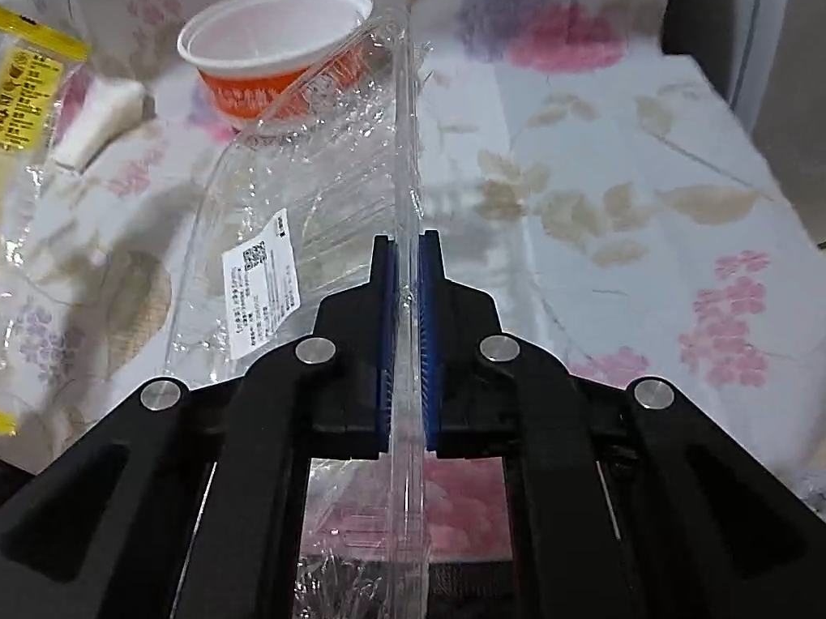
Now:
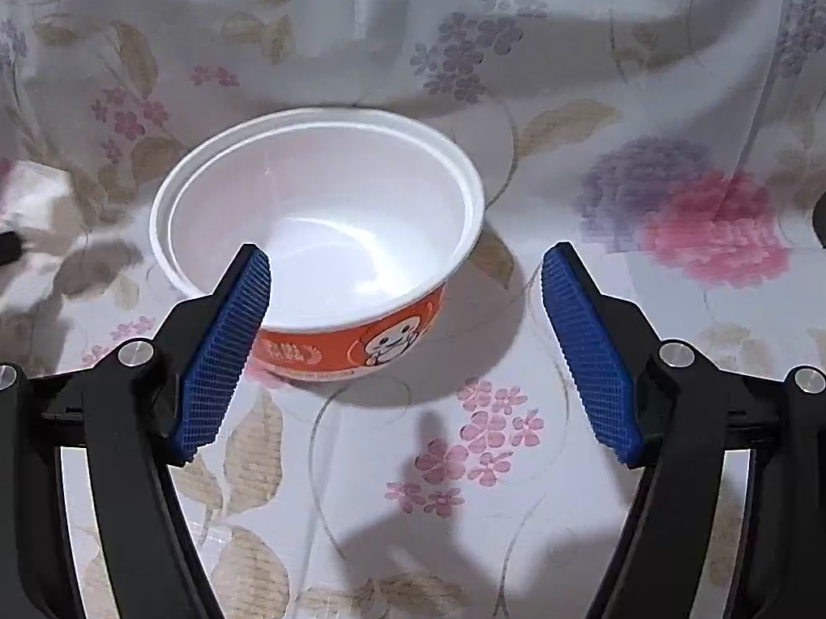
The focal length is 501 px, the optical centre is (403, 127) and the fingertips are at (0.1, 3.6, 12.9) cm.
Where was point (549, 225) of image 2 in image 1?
[440, 51]
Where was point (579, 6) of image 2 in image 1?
out of view
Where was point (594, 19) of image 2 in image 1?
out of view
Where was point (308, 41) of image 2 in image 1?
out of view
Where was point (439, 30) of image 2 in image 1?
out of view
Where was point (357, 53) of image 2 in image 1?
out of view
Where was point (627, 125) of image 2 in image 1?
out of view
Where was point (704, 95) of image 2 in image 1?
out of view
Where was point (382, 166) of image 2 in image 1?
[318, 14]
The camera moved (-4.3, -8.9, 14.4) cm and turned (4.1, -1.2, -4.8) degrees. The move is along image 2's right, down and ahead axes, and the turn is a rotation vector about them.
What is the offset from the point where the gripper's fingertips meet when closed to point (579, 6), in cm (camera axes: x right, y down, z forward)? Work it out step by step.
Same point in image 1: out of view, so can't triangulate
Estimated depth ≈ 22.0 cm
Right of the camera ≈ 8.3 cm
Down from the camera ≈ -5.7 cm
Offset = (right, down, depth) − fingertips = (8.3, -5.7, 22.0) − (0.1, 3.6, 12.9) = (8.2, -9.3, 9.1) cm
Between the fingers? no
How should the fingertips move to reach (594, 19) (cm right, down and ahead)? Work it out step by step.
Same point in image 1: out of view, so can't triangulate
Estimated depth ≈ 22.2 cm
Right of the camera ≈ 9.1 cm
Down from the camera ≈ -5.2 cm
Offset = (right, down, depth) − fingertips = (9.1, -5.2, 22.2) − (0.1, 3.6, 12.9) = (9.0, -8.8, 9.3) cm
Between the fingers? no
